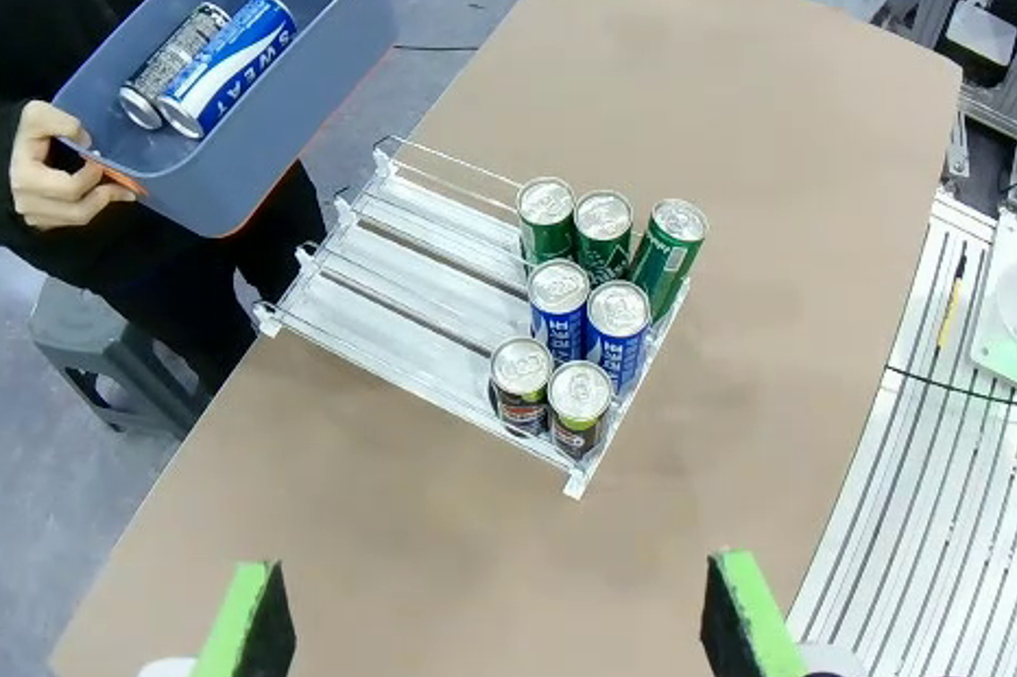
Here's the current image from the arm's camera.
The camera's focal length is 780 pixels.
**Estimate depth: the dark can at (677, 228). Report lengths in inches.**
25.8 inches.

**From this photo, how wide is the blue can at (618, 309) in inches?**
1.8 inches.

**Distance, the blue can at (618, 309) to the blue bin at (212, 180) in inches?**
13.1 inches.

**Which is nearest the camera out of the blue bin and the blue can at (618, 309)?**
The blue bin.

